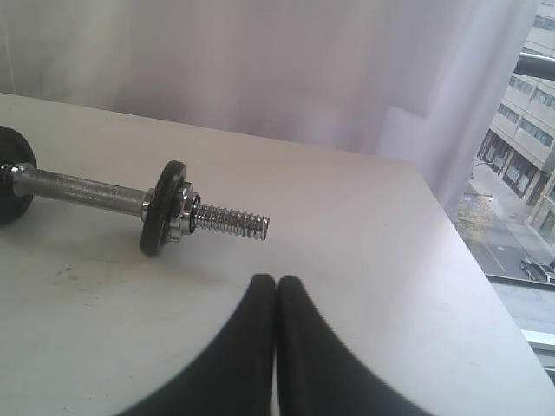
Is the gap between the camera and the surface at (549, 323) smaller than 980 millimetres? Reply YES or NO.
NO.

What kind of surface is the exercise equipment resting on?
A pale tabletop

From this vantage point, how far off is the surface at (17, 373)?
About 286 millimetres.

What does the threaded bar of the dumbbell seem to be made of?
Shiny metal

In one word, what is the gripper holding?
Nothing

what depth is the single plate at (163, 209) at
About 384 millimetres.

